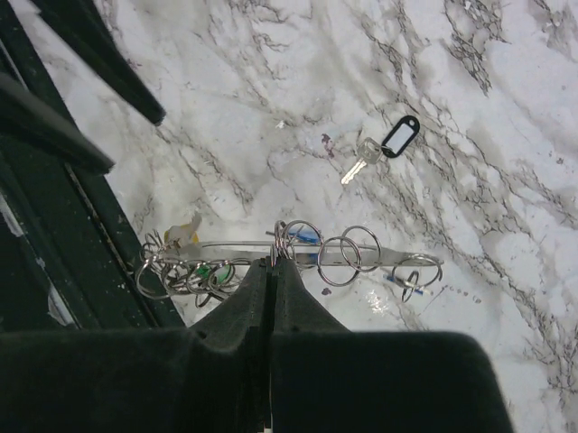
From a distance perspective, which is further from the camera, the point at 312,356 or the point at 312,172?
the point at 312,172

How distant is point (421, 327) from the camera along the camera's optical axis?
1.186 ft

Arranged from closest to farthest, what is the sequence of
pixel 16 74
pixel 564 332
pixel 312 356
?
pixel 312 356 → pixel 16 74 → pixel 564 332

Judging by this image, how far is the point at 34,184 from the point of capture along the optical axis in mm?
339

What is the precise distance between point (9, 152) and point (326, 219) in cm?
31.3

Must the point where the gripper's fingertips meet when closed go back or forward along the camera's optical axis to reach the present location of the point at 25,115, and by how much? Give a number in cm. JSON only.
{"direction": "back", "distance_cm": 4.0}

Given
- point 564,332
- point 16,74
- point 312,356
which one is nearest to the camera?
point 312,356

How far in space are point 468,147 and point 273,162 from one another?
198 millimetres

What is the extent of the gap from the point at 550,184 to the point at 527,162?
0.033 m

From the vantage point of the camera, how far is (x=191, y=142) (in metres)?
0.344

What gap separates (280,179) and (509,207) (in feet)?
0.778

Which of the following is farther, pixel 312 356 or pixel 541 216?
pixel 541 216

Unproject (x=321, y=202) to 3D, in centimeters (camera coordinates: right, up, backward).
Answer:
(3.0, 1.6, -35.2)

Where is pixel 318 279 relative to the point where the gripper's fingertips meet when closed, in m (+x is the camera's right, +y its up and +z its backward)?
(0.032, -0.041, -0.206)

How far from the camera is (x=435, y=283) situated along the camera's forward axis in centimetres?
36.0

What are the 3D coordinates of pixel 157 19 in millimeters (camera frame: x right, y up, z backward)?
(-129, 193, -338)

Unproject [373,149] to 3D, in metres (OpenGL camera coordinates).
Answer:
(0.081, 0.069, -0.351)

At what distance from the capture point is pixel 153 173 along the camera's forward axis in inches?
13.53

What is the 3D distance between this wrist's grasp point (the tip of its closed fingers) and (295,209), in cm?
20.4

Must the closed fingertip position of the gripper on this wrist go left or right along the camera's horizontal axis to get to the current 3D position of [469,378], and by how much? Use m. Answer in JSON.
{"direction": "right", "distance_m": 0.021}

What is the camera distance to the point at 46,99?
1.114 feet

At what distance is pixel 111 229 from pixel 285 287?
299 millimetres

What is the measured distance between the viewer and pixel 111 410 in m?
0.028

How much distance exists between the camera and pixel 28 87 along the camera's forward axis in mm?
339

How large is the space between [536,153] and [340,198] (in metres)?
0.209

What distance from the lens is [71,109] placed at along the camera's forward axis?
33.8cm

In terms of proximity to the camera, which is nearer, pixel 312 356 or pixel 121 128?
pixel 312 356
